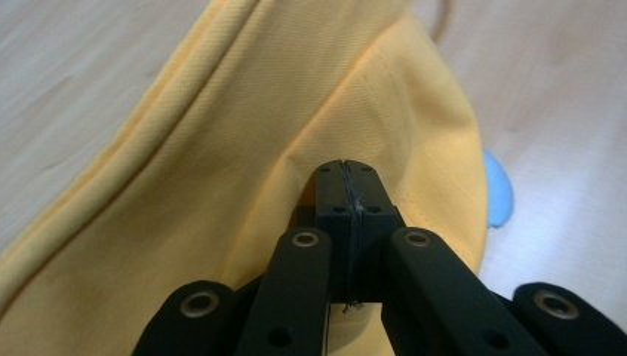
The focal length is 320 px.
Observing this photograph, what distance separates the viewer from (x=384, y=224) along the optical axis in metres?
0.082

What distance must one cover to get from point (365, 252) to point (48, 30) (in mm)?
323

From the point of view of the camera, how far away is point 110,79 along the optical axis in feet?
0.773

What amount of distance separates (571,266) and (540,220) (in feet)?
0.085

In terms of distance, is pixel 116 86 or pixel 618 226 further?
pixel 116 86

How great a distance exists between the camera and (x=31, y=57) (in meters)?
0.252

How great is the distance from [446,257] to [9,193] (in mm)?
267

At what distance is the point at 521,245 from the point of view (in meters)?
0.168

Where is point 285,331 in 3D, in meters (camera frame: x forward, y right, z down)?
(0.050, -0.004, 0.024)

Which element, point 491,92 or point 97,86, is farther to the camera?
point 97,86

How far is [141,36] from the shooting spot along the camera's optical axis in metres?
0.248

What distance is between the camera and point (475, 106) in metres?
0.198

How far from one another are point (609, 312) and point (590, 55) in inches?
6.09

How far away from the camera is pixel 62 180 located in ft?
0.683

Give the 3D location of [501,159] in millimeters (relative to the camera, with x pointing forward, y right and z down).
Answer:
(185, 109, -11)

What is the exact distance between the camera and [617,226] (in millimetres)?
167

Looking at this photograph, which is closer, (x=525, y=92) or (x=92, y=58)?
(x=525, y=92)

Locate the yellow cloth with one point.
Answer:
[220,149]
